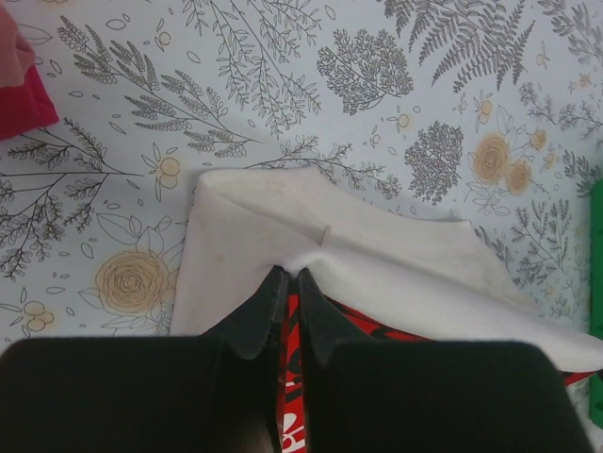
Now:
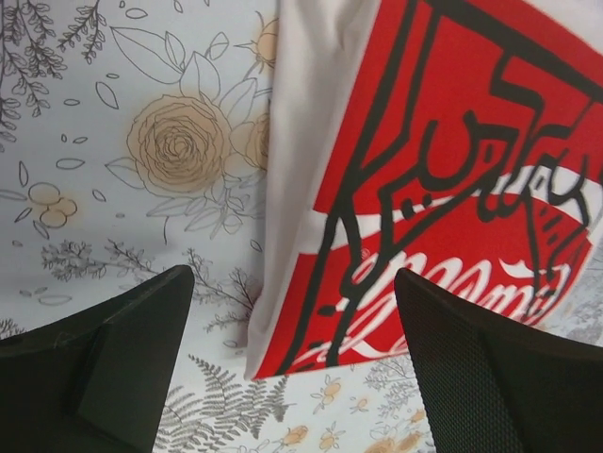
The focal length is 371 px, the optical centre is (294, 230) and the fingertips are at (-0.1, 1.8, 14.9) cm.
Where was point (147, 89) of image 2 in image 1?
[114, 247]
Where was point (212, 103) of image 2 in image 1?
[157, 256]
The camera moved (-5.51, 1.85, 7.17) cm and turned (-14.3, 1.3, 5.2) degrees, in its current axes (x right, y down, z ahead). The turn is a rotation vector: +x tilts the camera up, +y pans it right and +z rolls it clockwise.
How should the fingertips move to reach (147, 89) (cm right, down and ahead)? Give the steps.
In image 1: (114, 247)
Lens distortion: small
With the camera's turn undone = (114, 247) rotated by (14.3, -1.3, -5.2) degrees = (99, 170)
Disparity in y = 170 - 89 = 81 px
Pixels from centre = 170 - 230 = -60 px
Depth = (focal length × move down - pixels from centre × move ahead) / disparity = (371 × 1.85 - (-60) × 7.17) / 81 = (686.35 - (-430.2)) / 81 = 1116.55 / 81 = 13.8 cm
Right of the camera = (x - centre x) × depth / focal length = (147 - 294) × 13.8 / 371 = -5.5 cm
Down from the camera = (y - centre y) × depth / focal length = (89 - 230) × 13.8 / 371 = -5.2 cm
Offset = (right, down, depth) - fingertips = (-5.5, -5.2, 13.8) - (-0.1, 1.8, 14.9) = (-5.4, -7.0, -1.1) cm
Between the fingers? no
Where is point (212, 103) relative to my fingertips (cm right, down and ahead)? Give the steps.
In image 1: (157, 256)
Lens distortion: small
With the camera's turn undone = (157, 256) rotated by (14.3, -1.3, -5.2) degrees = (145, 176)
Disparity in y = 176 - 103 = 73 px
Pixels from centre = 176 - 230 = -54 px
Depth = (focal length × move down - pixels from centre × move ahead) / disparity = (371 × 1.85 - (-54) × 7.17) / 73 = (686.35 - (-387.18)) / 73 = 1073.53 / 73 = 14.7 cm
Right of the camera = (x - centre x) × depth / focal length = (212 - 294) × 14.7 / 371 = -3.2 cm
Down from the camera = (y - centre y) × depth / focal length = (103 - 230) × 14.7 / 371 = -5.0 cm
Offset = (right, down, depth) - fingertips = (-3.2, -5.0, 14.7) - (-0.1, 1.8, 14.9) = (-3.1, -6.8, -0.2) cm
Between the fingers? no
